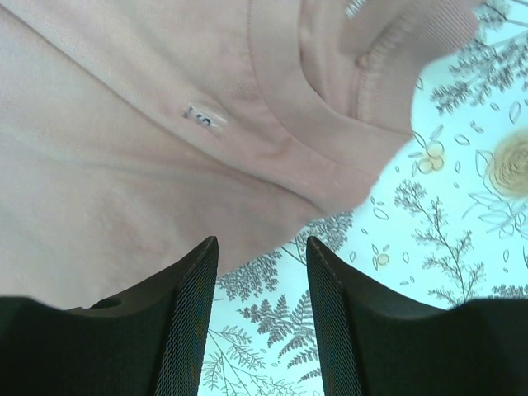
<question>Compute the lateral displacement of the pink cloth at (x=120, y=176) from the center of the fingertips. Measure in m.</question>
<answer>Estimate: 0.079 metres left.</answer>
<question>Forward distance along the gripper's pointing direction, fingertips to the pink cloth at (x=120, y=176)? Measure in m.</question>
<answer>Around 0.044 metres forward.</answer>
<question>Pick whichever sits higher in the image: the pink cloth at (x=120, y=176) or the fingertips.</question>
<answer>In the image, the pink cloth at (x=120, y=176) appears higher than the fingertips.</answer>
